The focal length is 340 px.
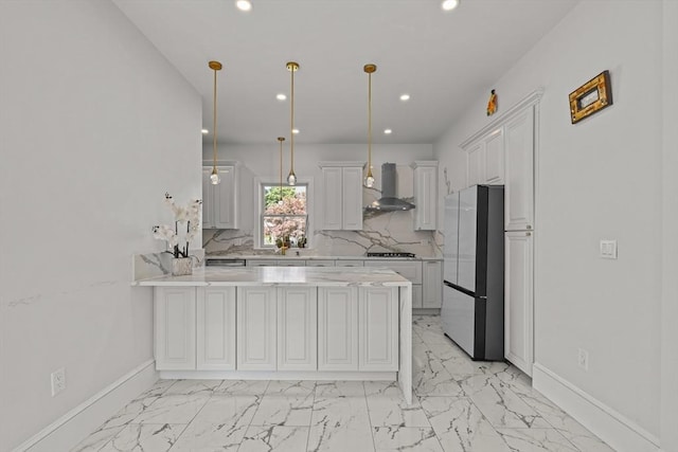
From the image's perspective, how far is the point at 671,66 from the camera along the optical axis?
155cm

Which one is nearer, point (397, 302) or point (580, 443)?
point (580, 443)

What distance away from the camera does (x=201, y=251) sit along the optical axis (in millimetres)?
3480

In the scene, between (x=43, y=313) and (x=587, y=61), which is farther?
(x=587, y=61)

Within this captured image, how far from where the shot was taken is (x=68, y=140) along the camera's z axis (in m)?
1.84

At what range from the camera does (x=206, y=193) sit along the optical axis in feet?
16.8

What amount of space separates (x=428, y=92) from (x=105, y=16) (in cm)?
281

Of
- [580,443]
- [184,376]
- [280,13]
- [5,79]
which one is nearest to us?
[5,79]

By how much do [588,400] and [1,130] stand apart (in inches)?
134

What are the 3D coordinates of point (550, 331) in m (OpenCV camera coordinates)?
(1.54, 0.77, 2.45)

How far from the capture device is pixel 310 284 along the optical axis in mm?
2350

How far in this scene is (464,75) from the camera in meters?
3.18

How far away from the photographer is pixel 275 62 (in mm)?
2906

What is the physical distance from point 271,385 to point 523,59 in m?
3.37

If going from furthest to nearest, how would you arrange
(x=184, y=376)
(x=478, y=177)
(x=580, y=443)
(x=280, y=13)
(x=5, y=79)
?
(x=478, y=177) → (x=184, y=376) → (x=280, y=13) → (x=580, y=443) → (x=5, y=79)

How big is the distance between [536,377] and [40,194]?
11.1 ft

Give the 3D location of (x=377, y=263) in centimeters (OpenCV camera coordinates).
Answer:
(58, 55, 501)

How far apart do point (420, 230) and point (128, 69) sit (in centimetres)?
429

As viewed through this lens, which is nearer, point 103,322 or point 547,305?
point 103,322

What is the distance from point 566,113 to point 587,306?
1.30m

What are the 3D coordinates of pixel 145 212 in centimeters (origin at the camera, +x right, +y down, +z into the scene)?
(-147, -10, 255)

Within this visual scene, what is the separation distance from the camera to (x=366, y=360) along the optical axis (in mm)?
2604

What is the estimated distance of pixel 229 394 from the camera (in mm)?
2473
